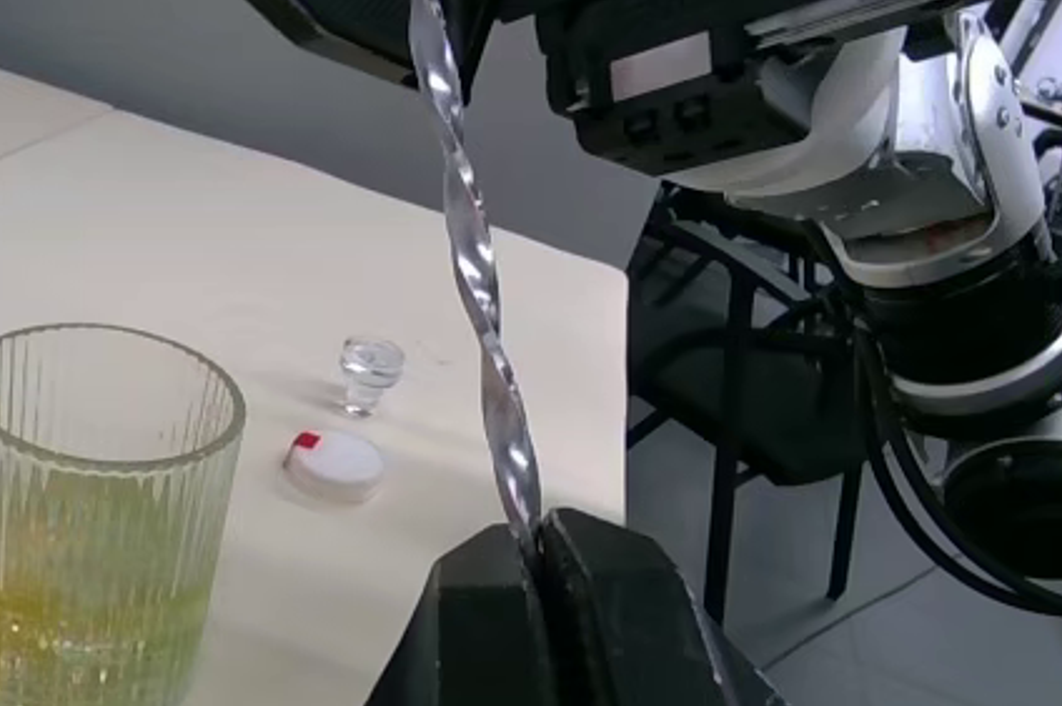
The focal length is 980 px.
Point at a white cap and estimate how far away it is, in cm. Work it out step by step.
Location: (334, 466)
Endpoints: (290, 451), (380, 481)
Apparent size = √((380 - 290)² + (481 - 451)²) = 95 px
True size ≈ 4.0 cm
Distance from the camera = focal length × true size / apparent size = 980 × 4.0 / 95 = 41.3 cm
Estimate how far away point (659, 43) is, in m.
0.167
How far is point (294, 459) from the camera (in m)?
0.403
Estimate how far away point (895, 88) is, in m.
0.218
